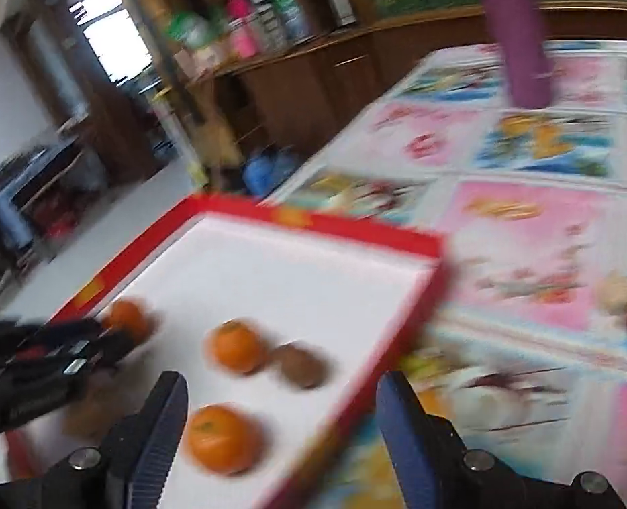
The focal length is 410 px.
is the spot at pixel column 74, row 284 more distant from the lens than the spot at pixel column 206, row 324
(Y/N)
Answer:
Y
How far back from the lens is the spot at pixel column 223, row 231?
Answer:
about 0.364m
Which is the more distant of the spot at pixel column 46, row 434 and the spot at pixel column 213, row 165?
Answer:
the spot at pixel column 213, row 165
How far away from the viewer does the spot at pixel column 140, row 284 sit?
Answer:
about 0.342m
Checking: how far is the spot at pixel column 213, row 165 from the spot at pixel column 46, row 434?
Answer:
about 2.248m
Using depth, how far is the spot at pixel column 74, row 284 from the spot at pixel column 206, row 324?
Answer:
about 2.624m
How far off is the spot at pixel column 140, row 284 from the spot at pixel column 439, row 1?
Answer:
about 1.325m
